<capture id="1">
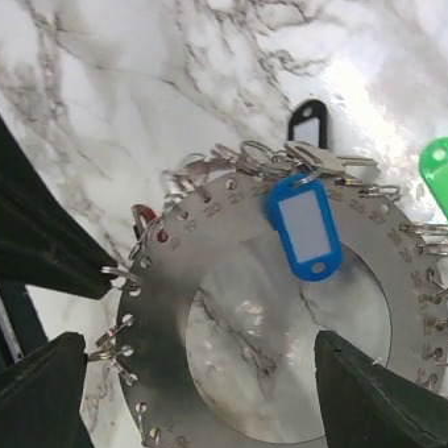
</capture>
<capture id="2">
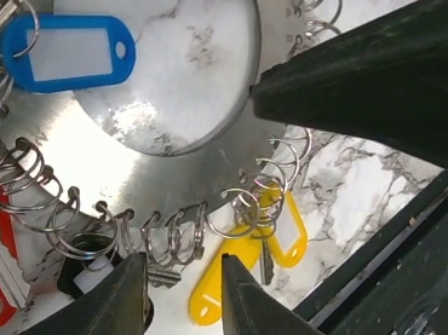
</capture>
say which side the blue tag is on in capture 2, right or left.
left

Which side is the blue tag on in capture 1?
right

